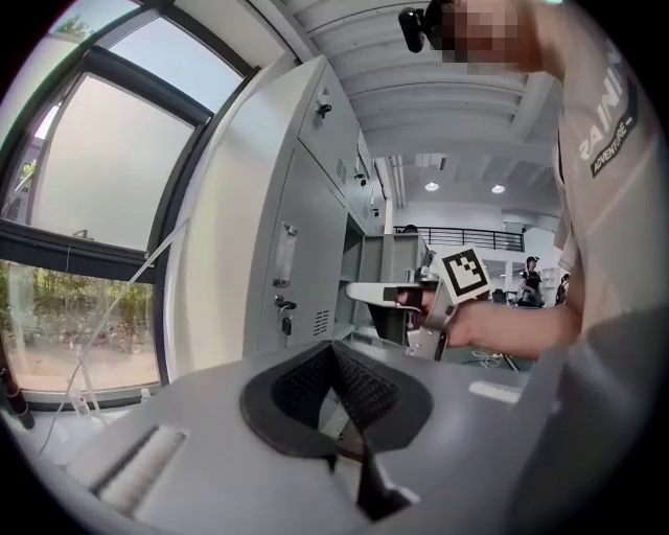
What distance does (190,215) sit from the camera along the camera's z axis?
1.314 ft

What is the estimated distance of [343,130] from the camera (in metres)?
0.43

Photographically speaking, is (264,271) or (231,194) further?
(231,194)

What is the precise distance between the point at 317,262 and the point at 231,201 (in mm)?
223

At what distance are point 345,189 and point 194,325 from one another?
1.853 ft

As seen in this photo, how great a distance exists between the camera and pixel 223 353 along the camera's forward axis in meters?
0.22

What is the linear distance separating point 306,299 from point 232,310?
15.4 cm

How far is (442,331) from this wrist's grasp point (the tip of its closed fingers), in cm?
14.7

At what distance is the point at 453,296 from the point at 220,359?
0.38m

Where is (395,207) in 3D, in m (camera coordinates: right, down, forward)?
(2.930, -2.733, 6.802)

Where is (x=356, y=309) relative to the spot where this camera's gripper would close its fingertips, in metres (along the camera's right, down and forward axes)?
(0.104, 0.148, 0.595)

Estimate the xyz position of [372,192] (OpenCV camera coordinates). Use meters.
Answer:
(0.225, -0.413, 0.827)

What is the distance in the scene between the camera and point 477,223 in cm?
513.6

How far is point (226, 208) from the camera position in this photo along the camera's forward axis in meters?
0.27

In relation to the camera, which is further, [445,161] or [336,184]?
[445,161]

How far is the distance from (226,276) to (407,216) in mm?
7578

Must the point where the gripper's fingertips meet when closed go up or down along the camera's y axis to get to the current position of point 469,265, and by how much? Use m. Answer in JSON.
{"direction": "up", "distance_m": 0.054}

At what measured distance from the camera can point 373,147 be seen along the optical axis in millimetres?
1531

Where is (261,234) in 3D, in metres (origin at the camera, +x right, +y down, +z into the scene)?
(-0.104, -0.046, 0.219)

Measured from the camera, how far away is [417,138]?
128.3 centimetres

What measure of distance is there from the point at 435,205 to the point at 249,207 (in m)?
7.83

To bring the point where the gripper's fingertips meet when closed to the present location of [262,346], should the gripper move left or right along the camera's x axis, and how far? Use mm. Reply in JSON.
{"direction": "left", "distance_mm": 121}

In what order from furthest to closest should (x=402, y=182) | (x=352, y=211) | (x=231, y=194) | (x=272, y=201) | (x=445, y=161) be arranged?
1. (x=402, y=182)
2. (x=445, y=161)
3. (x=352, y=211)
4. (x=231, y=194)
5. (x=272, y=201)

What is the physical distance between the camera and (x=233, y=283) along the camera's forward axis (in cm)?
22.1

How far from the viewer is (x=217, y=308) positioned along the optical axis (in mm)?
238

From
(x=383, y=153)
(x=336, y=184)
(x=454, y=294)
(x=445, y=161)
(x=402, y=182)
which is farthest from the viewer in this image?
(x=402, y=182)

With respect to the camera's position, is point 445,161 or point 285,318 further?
point 445,161
